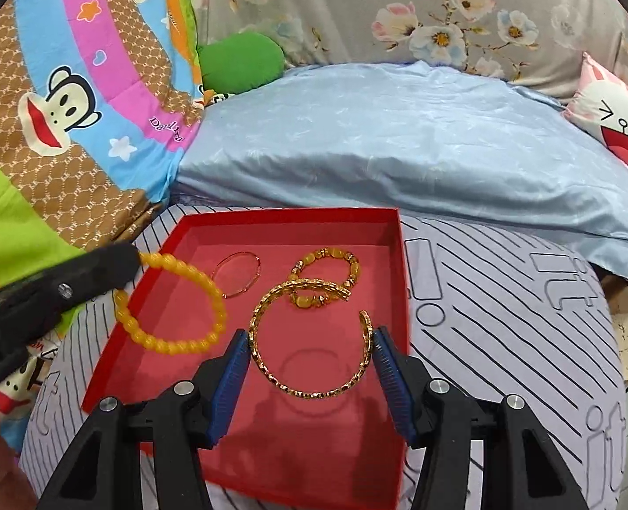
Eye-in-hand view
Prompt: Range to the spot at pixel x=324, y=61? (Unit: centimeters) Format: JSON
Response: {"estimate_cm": 89.7}

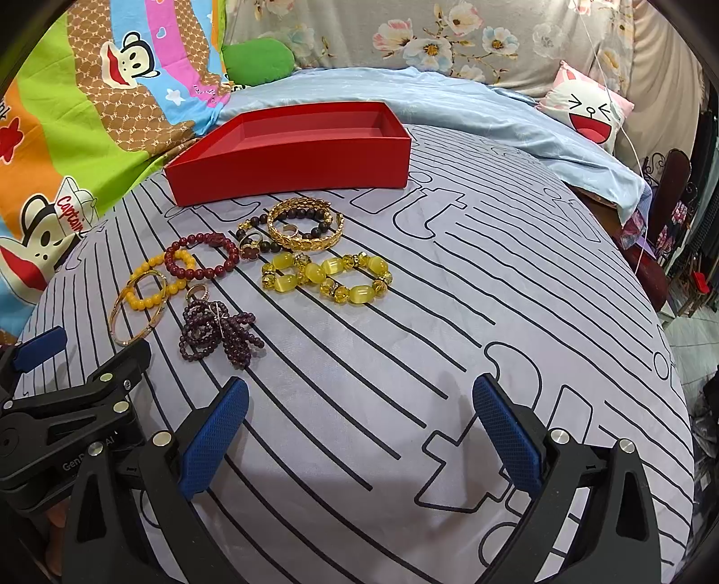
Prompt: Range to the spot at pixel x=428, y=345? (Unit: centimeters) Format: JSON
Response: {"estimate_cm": 14.1}

